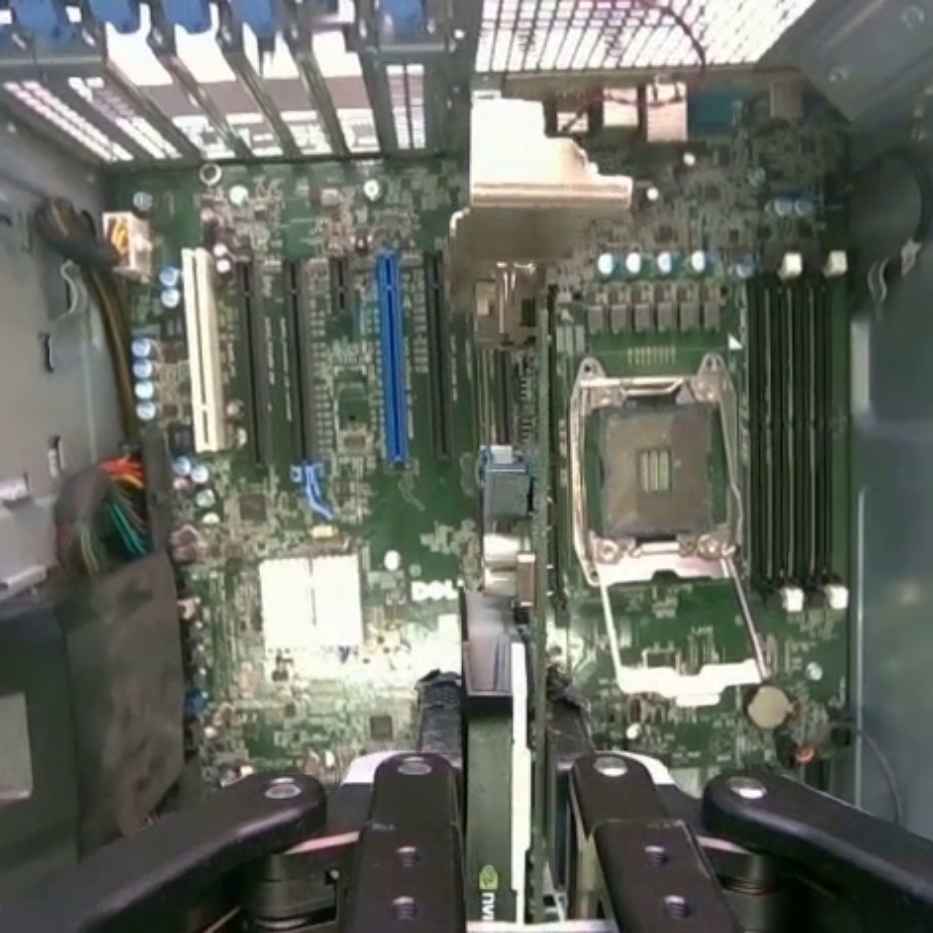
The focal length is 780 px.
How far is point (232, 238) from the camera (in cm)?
34.1
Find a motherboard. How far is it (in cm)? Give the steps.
Pixel: (331, 403)
Opposite edges: (177, 489), (844, 435)
Span in pixels = √((844 − 177)² + (489 − 435)²) = 669 px
Physical span ≈ 30.2 cm
Distance from the camera = focal length × physical span ÷ span in pixels = 780 × 30.2 ÷ 669 = 35.2 cm
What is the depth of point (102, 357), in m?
0.331
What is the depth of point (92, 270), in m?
0.316
